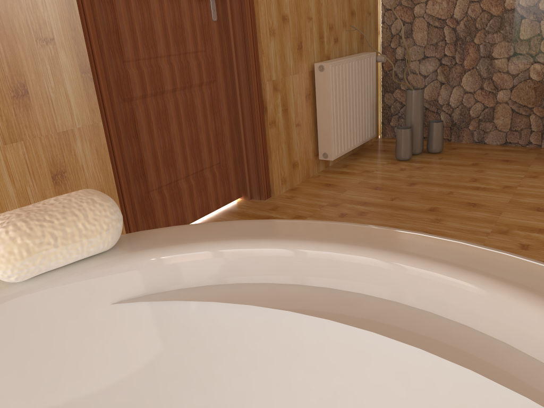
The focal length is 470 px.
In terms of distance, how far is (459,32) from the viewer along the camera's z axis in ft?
10.6

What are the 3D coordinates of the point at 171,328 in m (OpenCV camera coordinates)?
(-0.13, 0.16, 0.61)

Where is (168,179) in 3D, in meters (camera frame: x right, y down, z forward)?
(-0.50, -0.12, 2.26)

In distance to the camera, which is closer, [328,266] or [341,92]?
[328,266]

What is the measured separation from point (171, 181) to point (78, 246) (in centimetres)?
177

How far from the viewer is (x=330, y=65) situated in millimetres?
2795

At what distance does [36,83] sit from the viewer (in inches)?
60.2

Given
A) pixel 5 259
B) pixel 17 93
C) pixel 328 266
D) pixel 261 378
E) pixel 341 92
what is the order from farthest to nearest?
1. pixel 341 92
2. pixel 17 93
3. pixel 261 378
4. pixel 328 266
5. pixel 5 259

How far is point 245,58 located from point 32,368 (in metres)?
2.13

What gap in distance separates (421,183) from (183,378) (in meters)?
2.38

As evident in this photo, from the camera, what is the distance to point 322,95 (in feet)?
9.45

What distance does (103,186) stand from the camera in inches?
70.4

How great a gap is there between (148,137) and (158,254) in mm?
1642

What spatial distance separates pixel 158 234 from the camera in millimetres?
627

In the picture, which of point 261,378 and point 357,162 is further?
point 357,162

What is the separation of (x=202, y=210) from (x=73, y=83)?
1.01m

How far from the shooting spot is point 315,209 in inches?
99.3

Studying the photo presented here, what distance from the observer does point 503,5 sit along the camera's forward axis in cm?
304

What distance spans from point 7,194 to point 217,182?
3.88 feet

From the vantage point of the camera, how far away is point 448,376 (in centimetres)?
50

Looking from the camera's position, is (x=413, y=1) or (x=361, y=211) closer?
(x=361, y=211)

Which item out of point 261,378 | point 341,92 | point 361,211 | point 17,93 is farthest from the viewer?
point 341,92

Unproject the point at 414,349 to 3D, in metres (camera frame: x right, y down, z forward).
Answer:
(0.16, 0.16, 0.52)
